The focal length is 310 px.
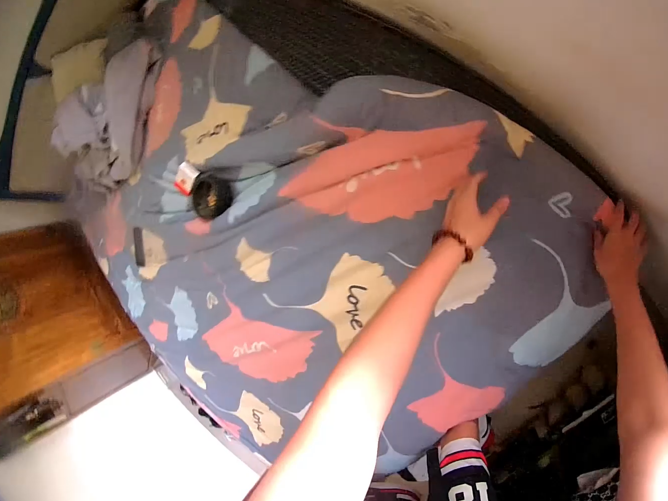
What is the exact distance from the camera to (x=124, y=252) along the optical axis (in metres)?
0.997

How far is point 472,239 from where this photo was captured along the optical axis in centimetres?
39.4

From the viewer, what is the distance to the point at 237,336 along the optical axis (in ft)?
2.607

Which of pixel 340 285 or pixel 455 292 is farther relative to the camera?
pixel 340 285

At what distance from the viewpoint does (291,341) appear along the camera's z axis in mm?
732

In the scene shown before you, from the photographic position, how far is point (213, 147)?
0.700 meters

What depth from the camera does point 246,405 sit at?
2.864 ft

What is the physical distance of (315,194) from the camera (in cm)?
60.5

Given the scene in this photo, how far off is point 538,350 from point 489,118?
463 mm

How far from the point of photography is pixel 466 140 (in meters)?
0.485

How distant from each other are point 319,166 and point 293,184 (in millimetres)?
69

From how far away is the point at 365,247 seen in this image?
0.608m

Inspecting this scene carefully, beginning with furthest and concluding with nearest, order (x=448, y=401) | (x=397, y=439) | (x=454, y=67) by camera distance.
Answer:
(x=397, y=439) > (x=448, y=401) > (x=454, y=67)

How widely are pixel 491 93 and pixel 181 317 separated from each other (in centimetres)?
105.7

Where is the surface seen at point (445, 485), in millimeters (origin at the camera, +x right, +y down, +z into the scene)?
(207, 503, 473)

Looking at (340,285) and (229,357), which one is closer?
(340,285)

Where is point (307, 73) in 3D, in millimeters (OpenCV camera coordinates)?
(-71, -387, 595)

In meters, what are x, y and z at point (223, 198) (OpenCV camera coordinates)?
(-0.275, -0.123, 0.714)

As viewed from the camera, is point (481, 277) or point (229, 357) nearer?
point (481, 277)

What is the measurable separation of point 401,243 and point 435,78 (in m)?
0.341

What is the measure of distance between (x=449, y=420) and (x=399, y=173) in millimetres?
546

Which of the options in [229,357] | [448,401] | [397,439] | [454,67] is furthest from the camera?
[229,357]

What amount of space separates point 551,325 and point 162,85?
3.984ft
